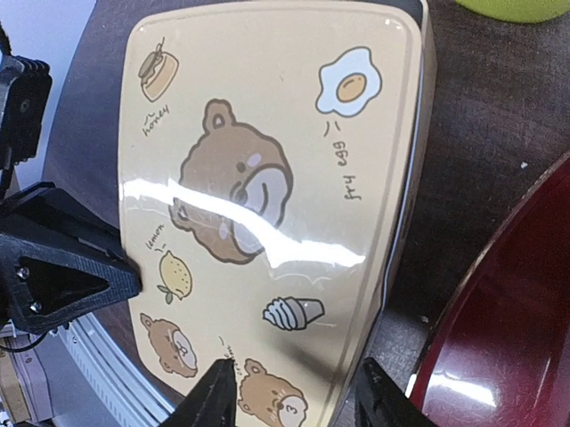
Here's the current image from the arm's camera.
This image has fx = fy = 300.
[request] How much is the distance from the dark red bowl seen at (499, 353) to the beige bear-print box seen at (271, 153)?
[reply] 13.9 centimeters
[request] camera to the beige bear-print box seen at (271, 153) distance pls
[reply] 9.2 centimeters
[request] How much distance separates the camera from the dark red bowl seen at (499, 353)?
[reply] 11.1 centimeters
